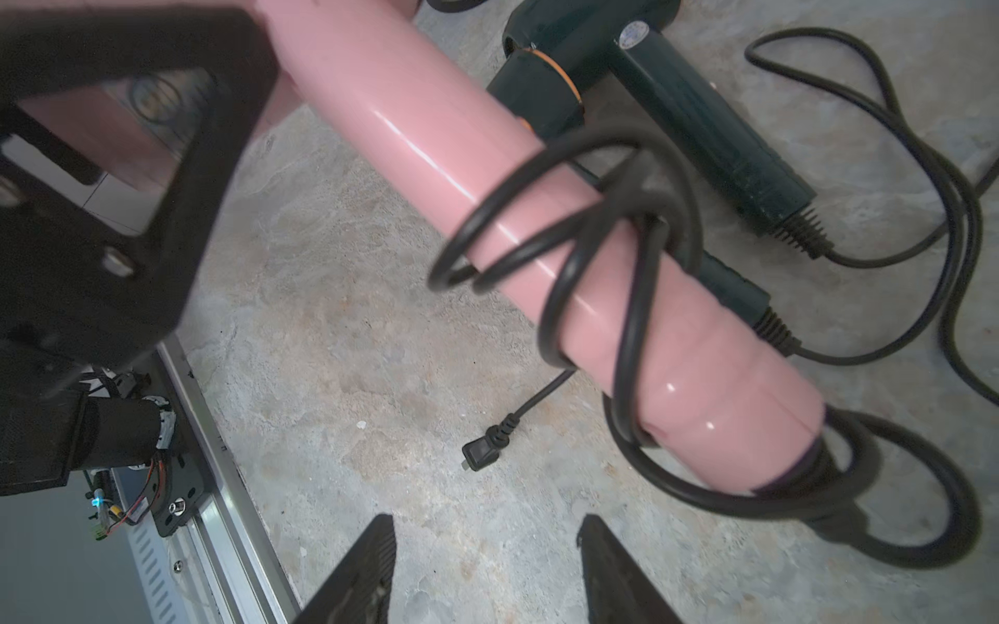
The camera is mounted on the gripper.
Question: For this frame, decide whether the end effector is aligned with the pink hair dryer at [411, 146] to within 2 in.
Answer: Nope

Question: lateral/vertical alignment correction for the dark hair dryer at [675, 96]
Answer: Right: 5.0 in / up: 4.5 in

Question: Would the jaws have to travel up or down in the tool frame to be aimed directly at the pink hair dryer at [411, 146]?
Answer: Up

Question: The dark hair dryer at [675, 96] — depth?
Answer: Approx. 9.3 in

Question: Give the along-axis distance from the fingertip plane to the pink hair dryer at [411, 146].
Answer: Approx. 1.4 in

